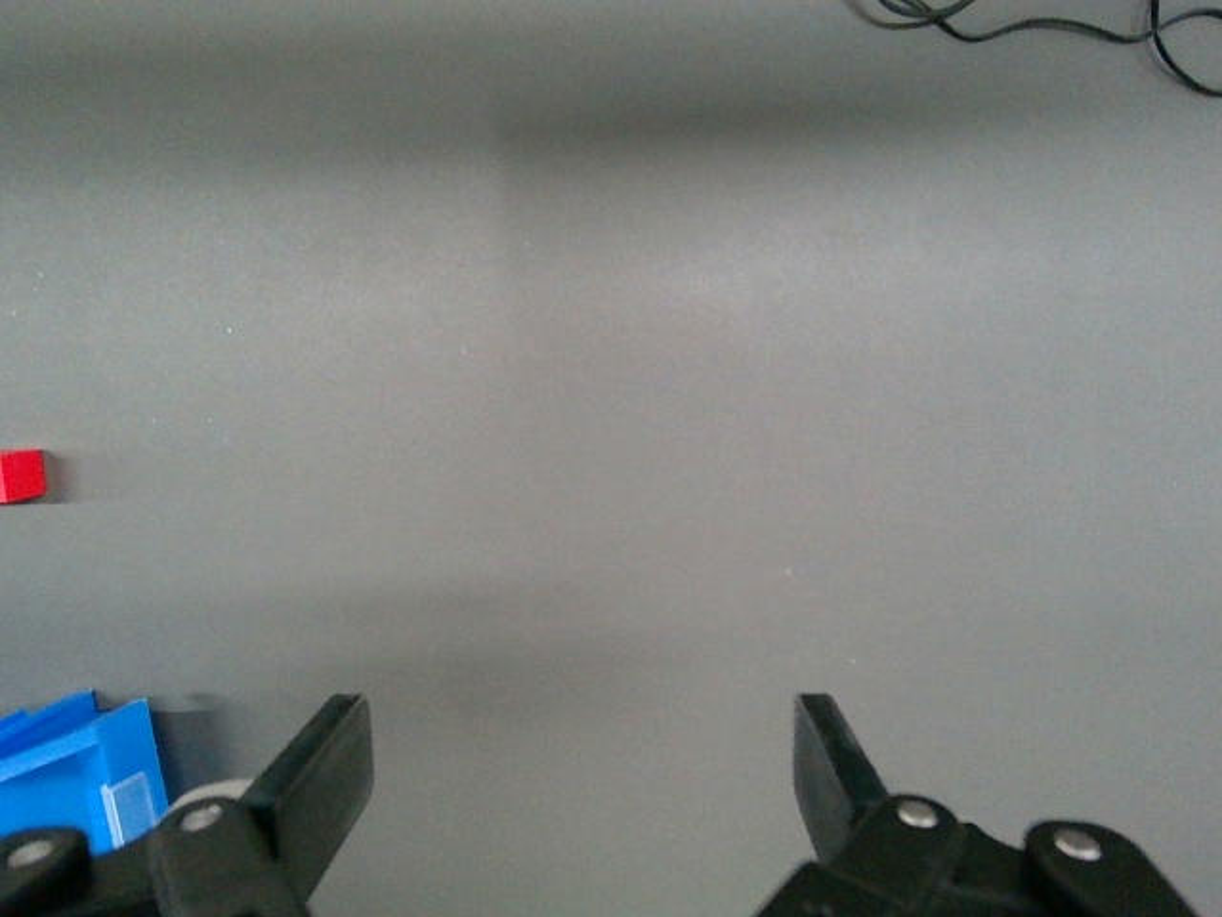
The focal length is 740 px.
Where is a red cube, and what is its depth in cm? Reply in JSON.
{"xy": [21, 476], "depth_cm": 55.7}
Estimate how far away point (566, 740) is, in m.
0.578
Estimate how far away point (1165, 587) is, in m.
0.547
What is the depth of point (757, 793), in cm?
57.7
